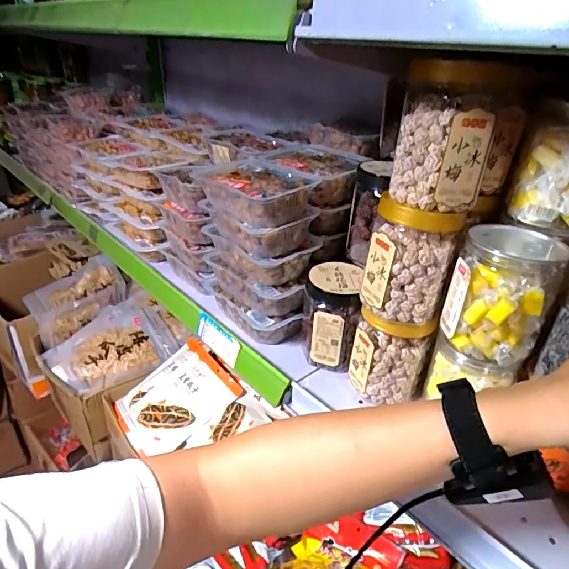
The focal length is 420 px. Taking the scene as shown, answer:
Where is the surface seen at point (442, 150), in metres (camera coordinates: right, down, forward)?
(0.137, -0.116, 0.360)

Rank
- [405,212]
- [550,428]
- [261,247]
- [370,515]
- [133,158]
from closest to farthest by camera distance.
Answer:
[550,428] < [405,212] < [261,247] < [370,515] < [133,158]

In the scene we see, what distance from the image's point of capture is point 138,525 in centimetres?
26.4

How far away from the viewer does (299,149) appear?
696 millimetres

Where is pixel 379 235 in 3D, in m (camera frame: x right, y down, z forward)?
(0.097, -0.050, 0.424)

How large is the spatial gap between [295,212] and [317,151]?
204 millimetres

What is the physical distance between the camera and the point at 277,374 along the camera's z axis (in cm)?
53.4

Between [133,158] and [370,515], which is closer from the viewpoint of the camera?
[370,515]

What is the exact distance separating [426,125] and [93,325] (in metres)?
1.021

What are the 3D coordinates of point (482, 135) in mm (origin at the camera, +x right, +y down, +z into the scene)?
(169, -127, 355)

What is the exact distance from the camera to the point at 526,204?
1.343 ft

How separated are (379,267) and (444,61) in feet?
0.628

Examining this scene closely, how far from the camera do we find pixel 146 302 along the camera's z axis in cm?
119.9

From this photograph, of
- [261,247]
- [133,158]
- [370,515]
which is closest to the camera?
[261,247]

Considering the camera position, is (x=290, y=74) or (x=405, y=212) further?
(x=290, y=74)

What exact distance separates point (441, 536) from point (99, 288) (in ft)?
3.548

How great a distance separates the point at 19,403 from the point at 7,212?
78.8cm

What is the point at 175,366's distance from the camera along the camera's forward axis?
973 mm

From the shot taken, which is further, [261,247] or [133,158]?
[133,158]

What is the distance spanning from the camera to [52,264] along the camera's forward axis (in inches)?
52.49

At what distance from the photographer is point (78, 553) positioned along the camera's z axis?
0.241 m

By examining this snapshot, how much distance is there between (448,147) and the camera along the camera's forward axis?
1.169ft

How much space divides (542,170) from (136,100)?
3.307ft
